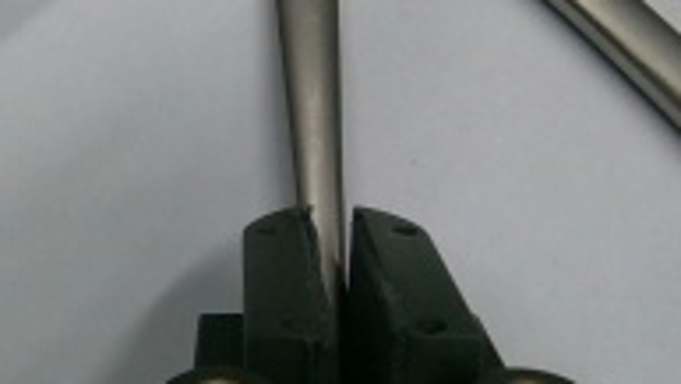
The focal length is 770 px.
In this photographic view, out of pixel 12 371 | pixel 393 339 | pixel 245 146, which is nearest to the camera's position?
pixel 393 339

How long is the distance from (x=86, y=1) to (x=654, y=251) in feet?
0.347

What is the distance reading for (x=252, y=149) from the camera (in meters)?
0.127

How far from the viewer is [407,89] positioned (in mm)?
135

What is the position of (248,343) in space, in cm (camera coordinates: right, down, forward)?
(-1.0, 1.6, 7.7)

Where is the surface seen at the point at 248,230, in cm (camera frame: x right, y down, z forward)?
(-1.3, 0.6, 11.0)

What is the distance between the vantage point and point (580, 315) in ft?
0.395

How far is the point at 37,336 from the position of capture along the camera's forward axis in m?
0.108

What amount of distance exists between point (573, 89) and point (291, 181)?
5.4cm

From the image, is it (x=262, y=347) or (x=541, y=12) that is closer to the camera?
(x=262, y=347)

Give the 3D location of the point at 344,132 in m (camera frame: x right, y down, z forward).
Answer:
(0.000, -0.010, 0.130)

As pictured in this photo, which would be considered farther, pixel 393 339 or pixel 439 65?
pixel 439 65

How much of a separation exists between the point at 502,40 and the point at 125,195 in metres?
0.072

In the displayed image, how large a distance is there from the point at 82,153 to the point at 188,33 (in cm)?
2.9

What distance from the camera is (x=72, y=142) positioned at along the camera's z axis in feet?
0.404

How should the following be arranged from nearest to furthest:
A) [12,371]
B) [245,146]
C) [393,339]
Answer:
[393,339]
[12,371]
[245,146]

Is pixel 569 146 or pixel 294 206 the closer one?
pixel 294 206

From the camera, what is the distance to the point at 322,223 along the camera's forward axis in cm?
10.1

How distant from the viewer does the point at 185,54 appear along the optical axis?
13.3cm

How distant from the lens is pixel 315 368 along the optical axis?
0.254 feet

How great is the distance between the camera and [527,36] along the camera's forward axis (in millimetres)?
143

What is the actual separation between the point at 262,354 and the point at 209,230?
45mm
